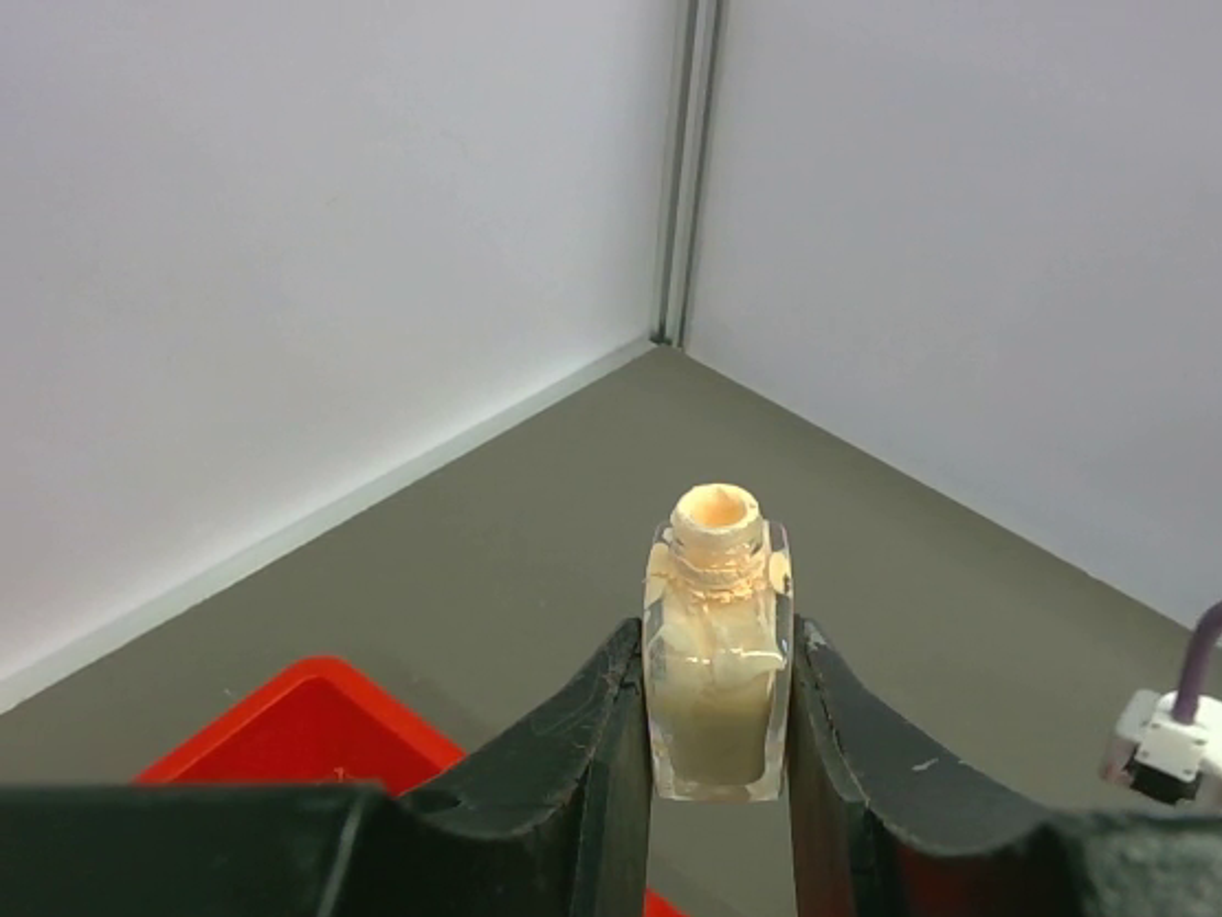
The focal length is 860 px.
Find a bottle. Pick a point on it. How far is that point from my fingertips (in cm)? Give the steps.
Where the fingertips would meet: at (720, 640), depth: about 14.9 cm
Bottle: at (719, 561), depth: about 11.4 cm
Ahead = object depth - fingertip depth = 11.4 - 14.9 = -3.5 cm
Right of the fingertips: about 0.0 cm
Down from the fingertips: about -1.5 cm
Distance = sqrt(ahead^2 + right^2 + down^2) = sqrt((-3.5)^2 + 0.0^2 + (-1.5)^2) = 3.8 cm
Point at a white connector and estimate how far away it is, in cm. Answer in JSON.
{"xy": [1203, 764], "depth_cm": 28.6}
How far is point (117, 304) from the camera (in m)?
0.441
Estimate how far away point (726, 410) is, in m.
0.755
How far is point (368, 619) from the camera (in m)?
0.546
